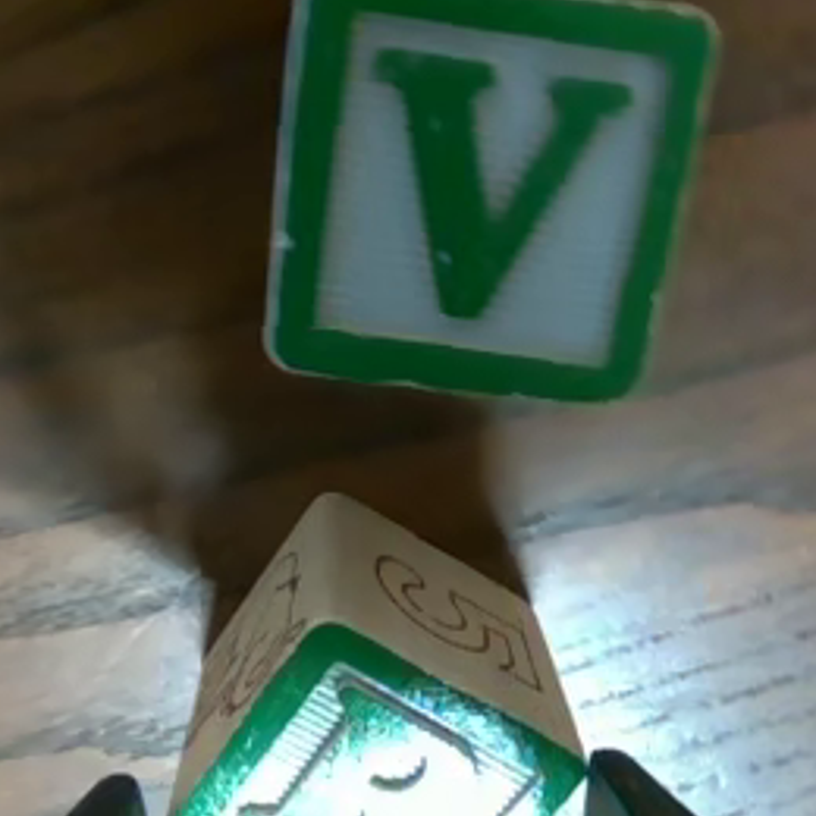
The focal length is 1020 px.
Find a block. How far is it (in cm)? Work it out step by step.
Location: (494, 102)
Edges: (279, 161), (678, 213)
Span in pixels = sqrt((678 - 279)^2 + (213 - 161)^2) = 402 px
Actual span: about 3.0 cm
Depth = focal length * actual span / span in pixels = 1020 * 3.0 / 402 = 7.6 cm
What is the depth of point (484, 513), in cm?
11.7
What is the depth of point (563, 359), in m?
0.080
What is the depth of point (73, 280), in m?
0.108
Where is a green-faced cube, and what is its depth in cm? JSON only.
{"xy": [384, 745], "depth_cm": 9.0}
